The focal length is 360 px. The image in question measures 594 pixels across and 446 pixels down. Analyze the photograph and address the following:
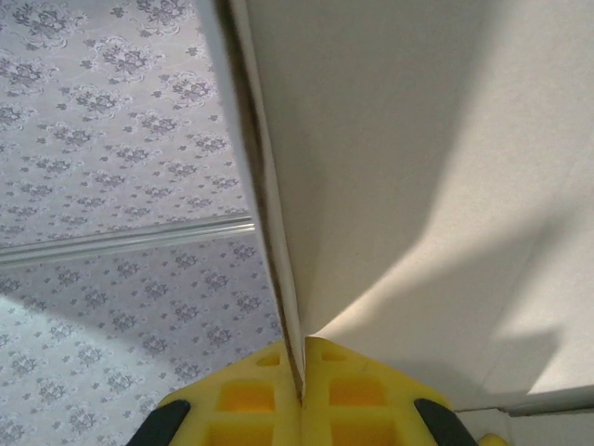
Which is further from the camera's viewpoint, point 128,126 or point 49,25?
point 128,126

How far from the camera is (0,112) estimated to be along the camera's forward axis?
48.7 centimetres

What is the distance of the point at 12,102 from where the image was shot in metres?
0.47

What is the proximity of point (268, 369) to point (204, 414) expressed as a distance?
0.059 ft

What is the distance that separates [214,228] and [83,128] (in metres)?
0.35

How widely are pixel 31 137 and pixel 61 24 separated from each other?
21.2 cm

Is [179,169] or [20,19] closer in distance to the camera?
[20,19]

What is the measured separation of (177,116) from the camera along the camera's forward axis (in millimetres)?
539

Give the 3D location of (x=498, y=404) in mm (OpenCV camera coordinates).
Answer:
(90, 81, 161)

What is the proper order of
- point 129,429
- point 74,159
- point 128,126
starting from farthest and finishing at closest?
point 129,429, point 74,159, point 128,126

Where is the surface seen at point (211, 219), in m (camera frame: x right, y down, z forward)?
(-0.195, -0.008, 0.811)

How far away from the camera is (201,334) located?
2.397ft

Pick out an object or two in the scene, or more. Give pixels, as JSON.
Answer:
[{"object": "paper box", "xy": [418, 186]}]

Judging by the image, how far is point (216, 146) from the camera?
61.0 centimetres

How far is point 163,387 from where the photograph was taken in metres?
0.69

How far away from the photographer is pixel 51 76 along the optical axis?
0.45 m

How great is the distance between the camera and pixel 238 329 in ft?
2.40

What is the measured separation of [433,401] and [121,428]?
2.525 feet
